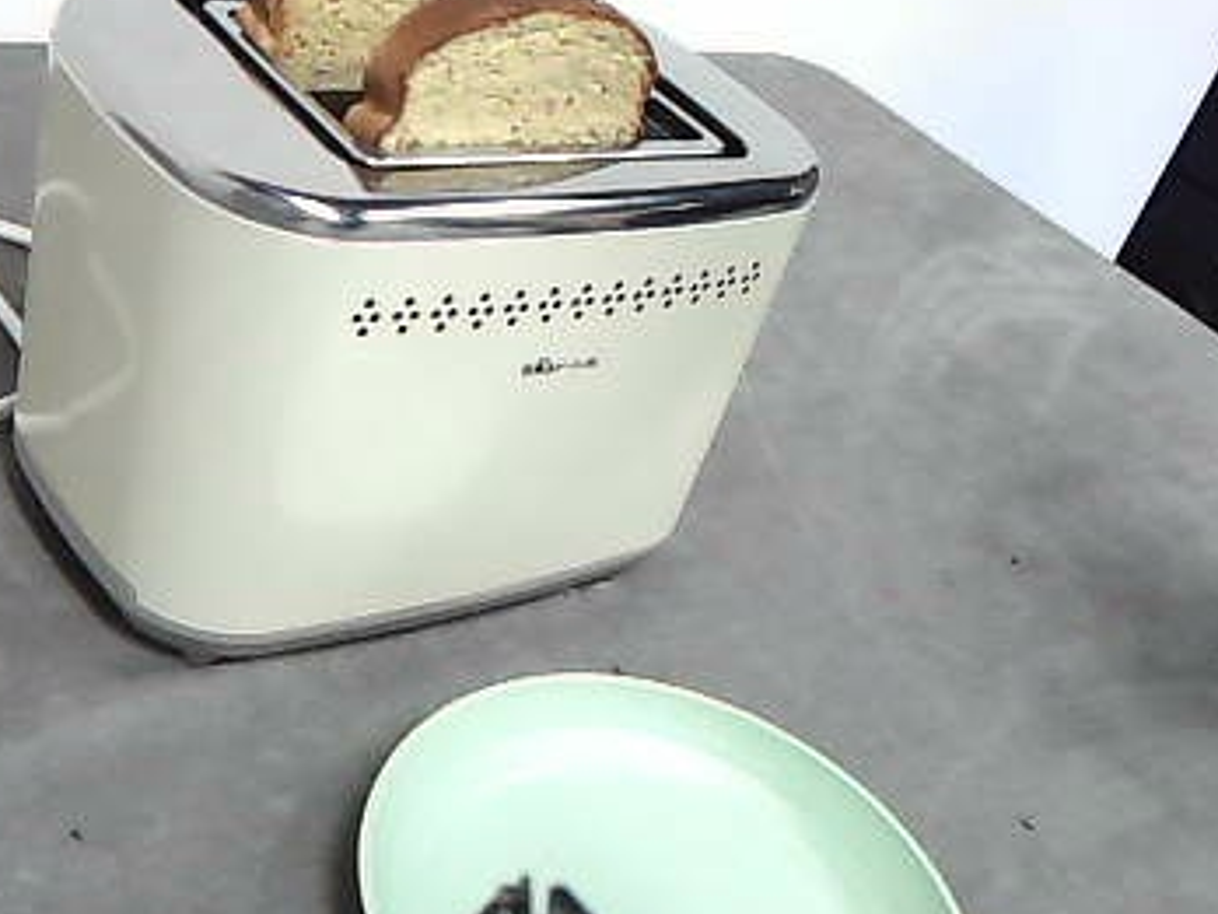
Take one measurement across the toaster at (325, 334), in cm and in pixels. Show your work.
True size ≈ 24.6 cm
Endpoints: (26, 298), (732, 383)
Apparent size = √((732 - 26)² + (383 - 298)²) = 711 px
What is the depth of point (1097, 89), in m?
1.571
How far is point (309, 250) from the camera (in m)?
0.436
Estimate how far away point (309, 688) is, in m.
0.550
